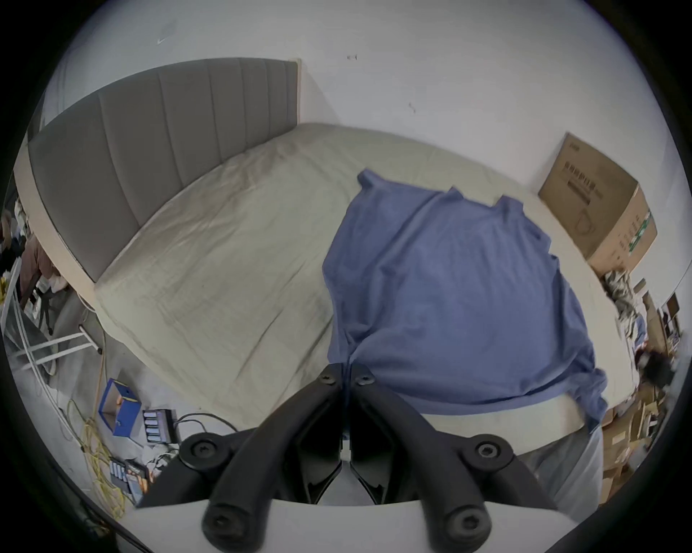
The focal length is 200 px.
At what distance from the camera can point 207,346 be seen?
18.5 centimetres

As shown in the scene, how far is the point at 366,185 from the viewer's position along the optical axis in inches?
16.25

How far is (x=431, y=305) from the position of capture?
24.6 cm

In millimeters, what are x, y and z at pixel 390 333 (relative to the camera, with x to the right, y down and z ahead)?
(48, 62, 213)

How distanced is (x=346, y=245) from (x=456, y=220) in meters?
0.260

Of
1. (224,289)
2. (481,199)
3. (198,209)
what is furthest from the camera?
(481,199)

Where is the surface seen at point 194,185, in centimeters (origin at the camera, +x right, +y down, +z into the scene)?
(-38.5, -23.2, 39.3)

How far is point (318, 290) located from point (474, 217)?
40.3 centimetres

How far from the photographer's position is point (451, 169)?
0.622 m

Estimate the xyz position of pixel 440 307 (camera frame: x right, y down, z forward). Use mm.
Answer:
(122, 40, 246)

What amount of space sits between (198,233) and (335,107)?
985mm

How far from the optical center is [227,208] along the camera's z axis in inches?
13.25

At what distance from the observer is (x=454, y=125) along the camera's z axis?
75.2 centimetres

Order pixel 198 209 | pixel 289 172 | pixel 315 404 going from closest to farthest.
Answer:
1. pixel 315 404
2. pixel 198 209
3. pixel 289 172

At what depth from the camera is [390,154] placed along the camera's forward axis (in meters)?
0.606

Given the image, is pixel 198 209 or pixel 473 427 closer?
pixel 473 427

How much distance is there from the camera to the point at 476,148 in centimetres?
80.3

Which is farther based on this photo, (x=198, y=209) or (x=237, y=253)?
(x=198, y=209)

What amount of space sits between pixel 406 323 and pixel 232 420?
0.699 ft

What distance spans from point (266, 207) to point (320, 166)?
0.222 metres

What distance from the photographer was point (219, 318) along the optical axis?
208mm

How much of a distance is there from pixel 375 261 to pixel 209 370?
0.823 ft

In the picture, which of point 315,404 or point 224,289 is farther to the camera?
point 224,289
